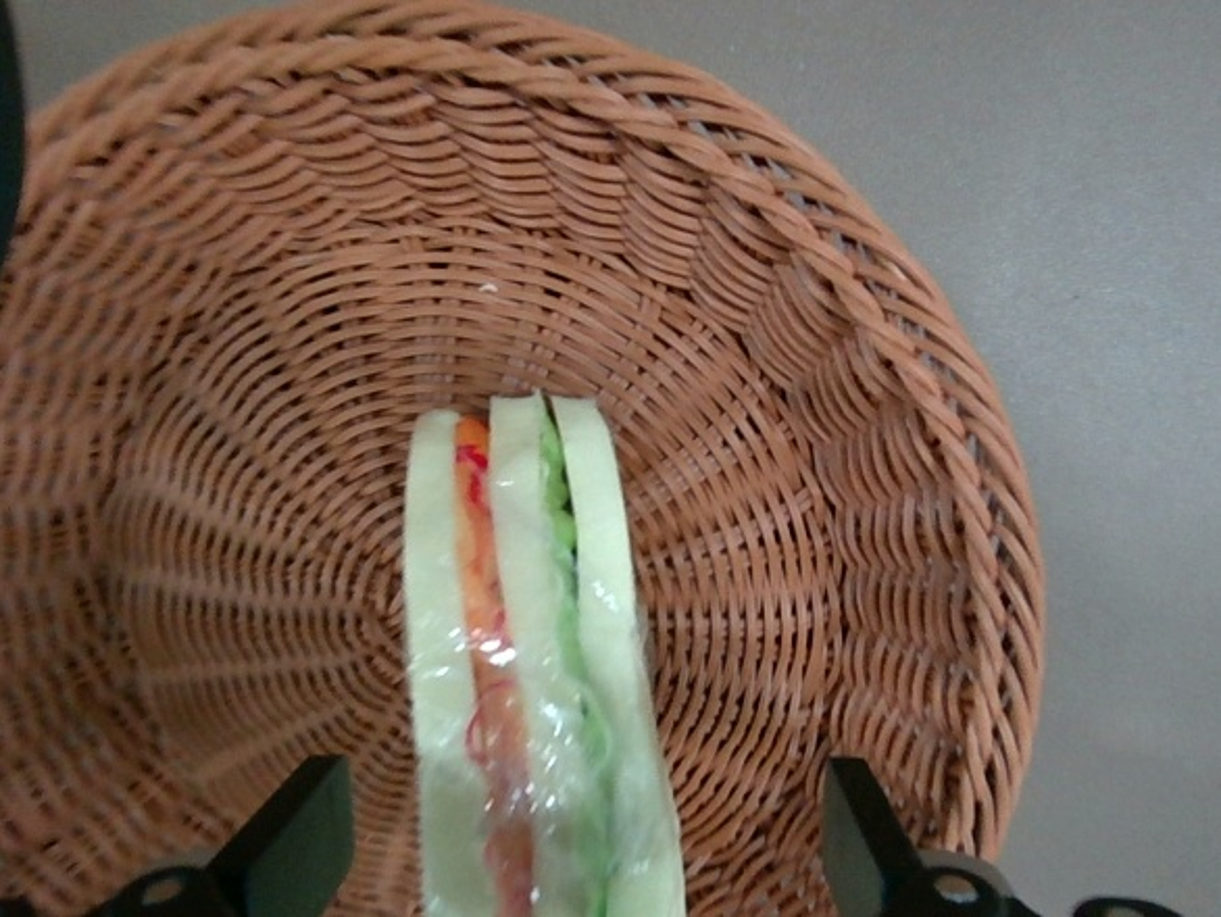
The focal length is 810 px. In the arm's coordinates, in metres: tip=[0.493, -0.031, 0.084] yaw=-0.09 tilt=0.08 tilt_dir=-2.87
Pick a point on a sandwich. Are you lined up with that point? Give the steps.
Sandwich: pixel (534, 711)
Going straight down, the gripper lands at: (601, 740)
Offset right in the image ≈ -0.014 m
Offset up in the image ≈ 0.007 m
Image right, in the arm's axes = (cos(yaw), sin(yaw)) = (cos(-0.09), sin(-0.09)) = (0.996, -0.090)
Image up, in the arm's axes = (-sin(yaw), cos(yaw)) = (0.090, 0.996)
Move = offset right × image right + offset up × image up = -0.014 × (0.996, -0.090) + 0.007 × (0.090, 0.996) = (-0.013, 0.008) m
Goal = tip + move = (0.493, -0.031) + (-0.013, 0.008) = (0.480, -0.023) m
Length of the move = √((-0.013)² + 0.008²) = 0.015 m
Lined up (within 0.02 m)? 0.015 < 0.02, so yes
